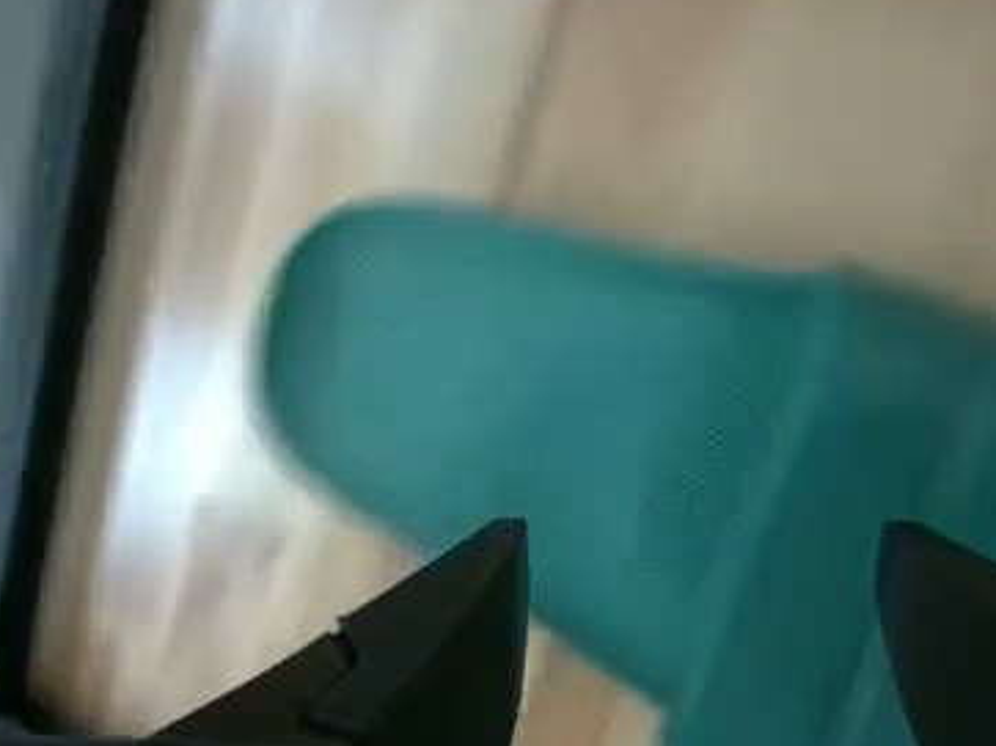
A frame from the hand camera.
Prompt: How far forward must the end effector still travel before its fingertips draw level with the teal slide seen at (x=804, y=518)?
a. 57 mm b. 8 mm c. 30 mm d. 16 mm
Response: c

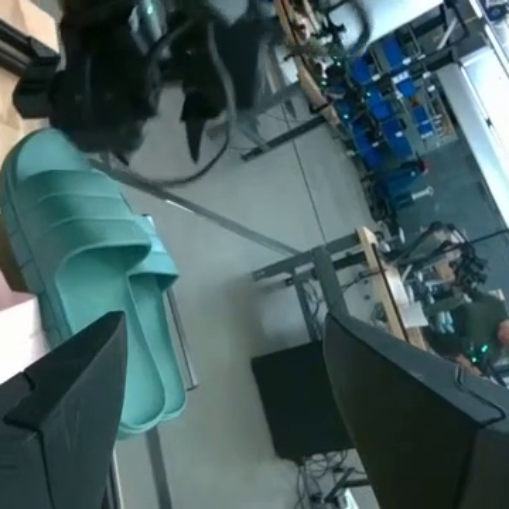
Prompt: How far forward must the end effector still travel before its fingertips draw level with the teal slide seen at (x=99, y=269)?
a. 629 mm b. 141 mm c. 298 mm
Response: c

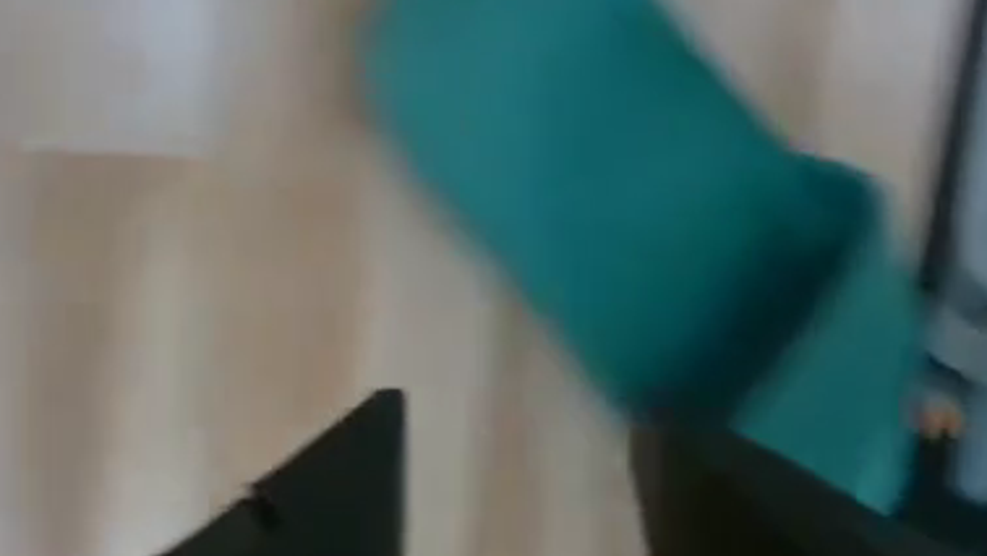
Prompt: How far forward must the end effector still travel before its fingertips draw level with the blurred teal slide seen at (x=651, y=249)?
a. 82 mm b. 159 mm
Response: b

